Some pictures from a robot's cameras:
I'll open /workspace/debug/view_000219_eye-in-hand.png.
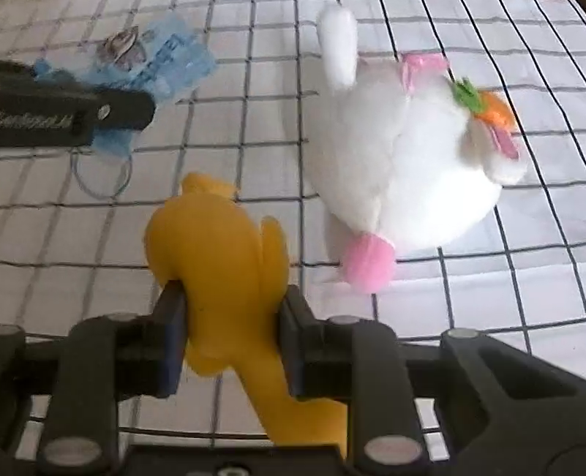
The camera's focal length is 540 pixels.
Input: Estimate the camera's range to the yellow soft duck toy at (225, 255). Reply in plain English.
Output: About 13.4 centimetres.
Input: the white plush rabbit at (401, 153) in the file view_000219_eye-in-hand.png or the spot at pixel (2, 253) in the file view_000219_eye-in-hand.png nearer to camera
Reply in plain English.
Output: The closer one is the white plush rabbit at (401, 153) in the file view_000219_eye-in-hand.png.
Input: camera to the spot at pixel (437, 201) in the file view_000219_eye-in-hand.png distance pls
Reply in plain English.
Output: Its depth is about 25.0 centimetres.
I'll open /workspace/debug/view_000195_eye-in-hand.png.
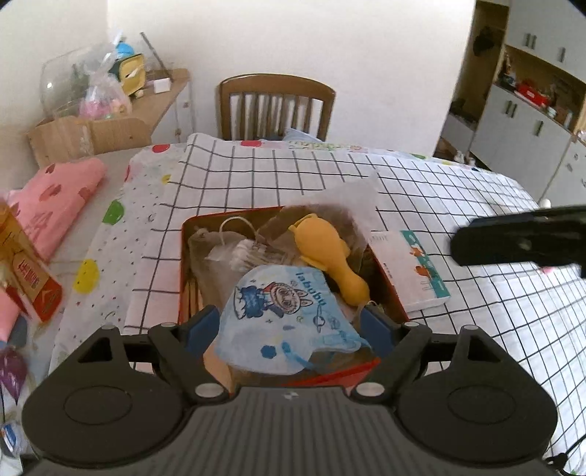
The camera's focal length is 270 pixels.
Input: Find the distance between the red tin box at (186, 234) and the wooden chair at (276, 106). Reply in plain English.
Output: 95.4 centimetres or so.
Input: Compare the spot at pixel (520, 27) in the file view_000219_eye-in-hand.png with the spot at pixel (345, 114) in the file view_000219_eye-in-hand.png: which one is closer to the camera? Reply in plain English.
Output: The spot at pixel (345, 114) in the file view_000219_eye-in-hand.png, it seems.
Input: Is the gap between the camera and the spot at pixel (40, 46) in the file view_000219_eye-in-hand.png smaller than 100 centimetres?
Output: Yes
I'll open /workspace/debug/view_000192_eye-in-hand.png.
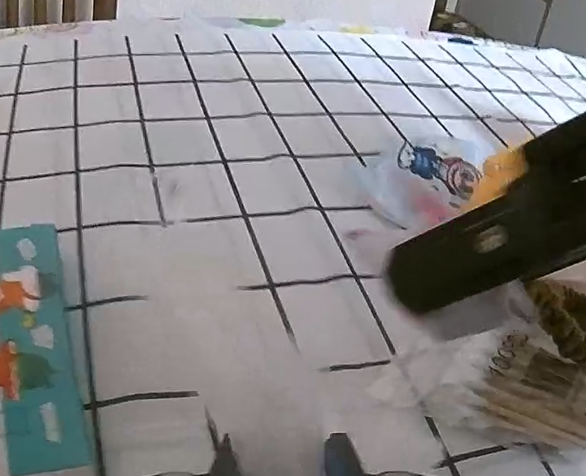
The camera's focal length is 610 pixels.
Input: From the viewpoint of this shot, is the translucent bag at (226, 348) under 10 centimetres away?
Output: No
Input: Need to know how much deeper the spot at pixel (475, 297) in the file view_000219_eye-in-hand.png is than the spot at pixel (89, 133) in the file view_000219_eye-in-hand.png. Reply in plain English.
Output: It's 9.3 centimetres farther away.
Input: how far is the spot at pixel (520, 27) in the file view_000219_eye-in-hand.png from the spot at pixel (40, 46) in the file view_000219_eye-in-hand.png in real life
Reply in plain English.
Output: They're about 43.5 centimetres apart.
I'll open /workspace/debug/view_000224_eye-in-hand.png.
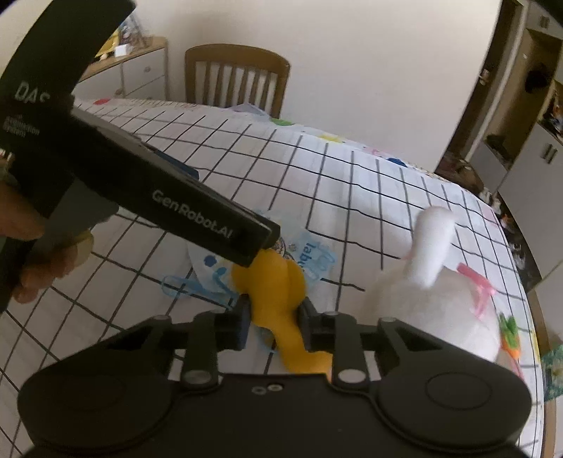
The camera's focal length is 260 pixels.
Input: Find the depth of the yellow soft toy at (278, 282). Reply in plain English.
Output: Roughly 12.9 centimetres from the viewpoint.
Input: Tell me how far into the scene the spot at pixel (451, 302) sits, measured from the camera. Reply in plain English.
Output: It's about 10.7 centimetres away.
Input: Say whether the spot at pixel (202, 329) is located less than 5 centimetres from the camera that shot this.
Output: No
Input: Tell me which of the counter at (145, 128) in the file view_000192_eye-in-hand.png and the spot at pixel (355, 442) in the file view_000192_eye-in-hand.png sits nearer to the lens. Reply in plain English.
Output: The spot at pixel (355, 442) in the file view_000192_eye-in-hand.png is closer.
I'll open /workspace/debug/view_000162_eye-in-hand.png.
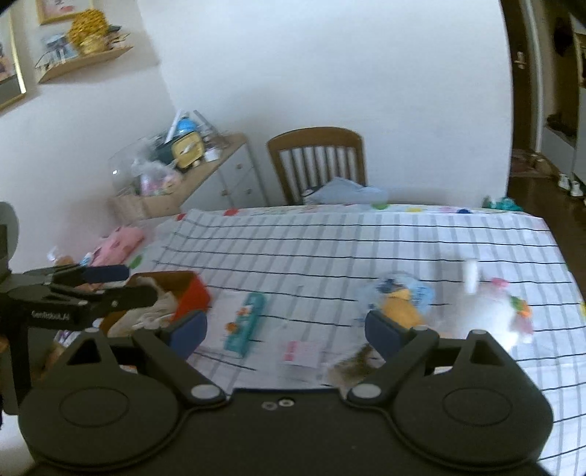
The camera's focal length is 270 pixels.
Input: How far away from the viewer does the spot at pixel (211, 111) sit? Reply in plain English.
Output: Approximately 120.4 centimetres.
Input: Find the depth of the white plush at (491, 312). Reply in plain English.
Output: Its depth is about 23.4 centimetres.
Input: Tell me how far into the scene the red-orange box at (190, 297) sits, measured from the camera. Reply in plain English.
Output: The camera is 43.6 centimetres from the red-orange box at (190, 297).
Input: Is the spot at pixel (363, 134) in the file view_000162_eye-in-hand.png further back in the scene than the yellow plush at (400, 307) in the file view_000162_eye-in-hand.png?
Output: Yes
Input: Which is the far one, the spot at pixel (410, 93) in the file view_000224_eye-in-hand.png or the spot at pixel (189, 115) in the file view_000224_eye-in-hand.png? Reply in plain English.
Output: The spot at pixel (410, 93) in the file view_000224_eye-in-hand.png, by depth.
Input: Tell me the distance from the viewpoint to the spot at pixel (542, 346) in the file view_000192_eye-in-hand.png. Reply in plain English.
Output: It's about 21.4 centimetres away.
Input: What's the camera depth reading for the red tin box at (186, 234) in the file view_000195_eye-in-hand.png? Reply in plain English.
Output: It's 27.5 centimetres away.
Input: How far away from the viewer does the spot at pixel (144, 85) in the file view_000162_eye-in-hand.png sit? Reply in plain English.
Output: About 100.7 centimetres from the camera.
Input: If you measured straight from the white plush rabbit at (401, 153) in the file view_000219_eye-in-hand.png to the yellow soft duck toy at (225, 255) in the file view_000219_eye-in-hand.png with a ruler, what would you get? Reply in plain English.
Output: Looks like 13.5 centimetres.
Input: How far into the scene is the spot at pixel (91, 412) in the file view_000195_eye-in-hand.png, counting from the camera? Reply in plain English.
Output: Depth: 4.0 centimetres.
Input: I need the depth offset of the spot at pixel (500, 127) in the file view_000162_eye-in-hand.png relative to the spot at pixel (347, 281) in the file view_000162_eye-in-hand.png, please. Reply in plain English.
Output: Looks like 40.3 centimetres.
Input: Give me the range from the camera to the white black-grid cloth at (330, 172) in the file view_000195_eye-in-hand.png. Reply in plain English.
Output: About 47.7 centimetres from the camera.
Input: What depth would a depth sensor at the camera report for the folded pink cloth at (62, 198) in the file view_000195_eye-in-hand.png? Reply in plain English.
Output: 33.8 centimetres or so.
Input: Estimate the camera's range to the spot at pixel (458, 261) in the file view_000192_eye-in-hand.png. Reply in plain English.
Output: Roughly 10.9 centimetres.
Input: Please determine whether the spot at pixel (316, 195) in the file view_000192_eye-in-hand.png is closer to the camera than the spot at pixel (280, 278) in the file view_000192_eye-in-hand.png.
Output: No
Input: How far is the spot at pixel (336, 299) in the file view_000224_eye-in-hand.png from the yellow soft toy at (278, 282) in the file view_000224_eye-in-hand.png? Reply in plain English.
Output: approx 8.6 centimetres
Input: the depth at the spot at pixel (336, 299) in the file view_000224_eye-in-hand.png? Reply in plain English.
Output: Estimated at 19.8 centimetres.
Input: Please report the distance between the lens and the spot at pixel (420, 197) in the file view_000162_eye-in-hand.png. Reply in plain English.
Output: 120.8 centimetres, roughly.
